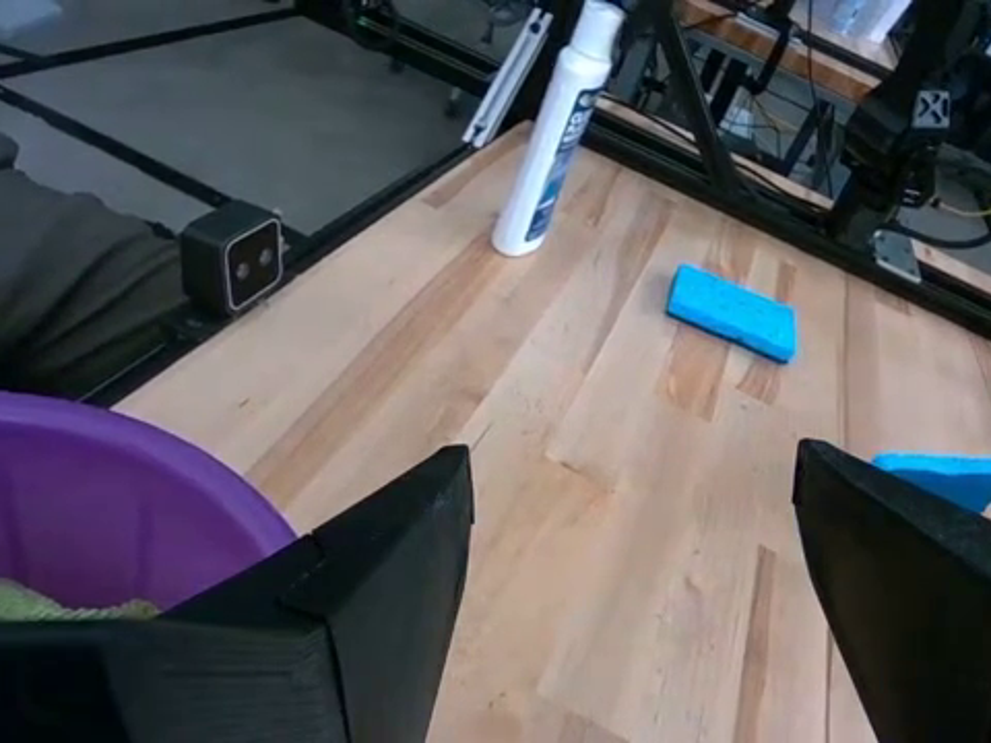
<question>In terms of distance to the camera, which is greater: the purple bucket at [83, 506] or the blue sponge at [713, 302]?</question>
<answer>The blue sponge, it's more distant.</answer>
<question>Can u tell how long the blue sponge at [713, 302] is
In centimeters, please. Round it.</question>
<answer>Probably 11 cm.</answer>
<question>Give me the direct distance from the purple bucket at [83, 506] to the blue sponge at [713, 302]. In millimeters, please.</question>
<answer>Approximately 438 mm.</answer>
